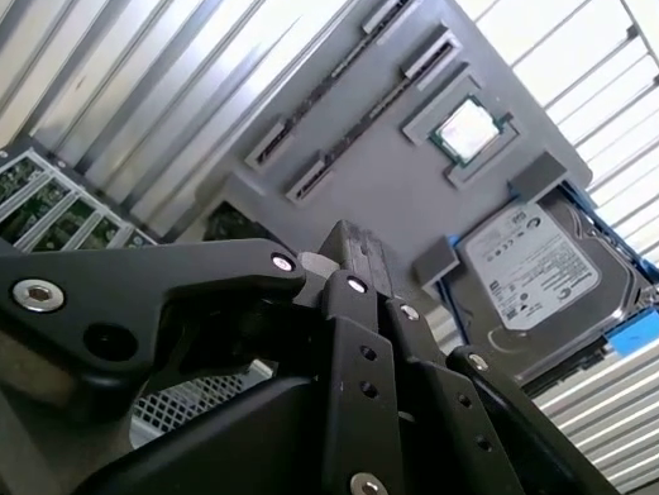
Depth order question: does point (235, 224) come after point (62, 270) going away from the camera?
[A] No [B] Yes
B
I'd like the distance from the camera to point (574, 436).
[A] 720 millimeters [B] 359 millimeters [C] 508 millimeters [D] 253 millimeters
C
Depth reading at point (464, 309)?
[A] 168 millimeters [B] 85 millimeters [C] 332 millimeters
C
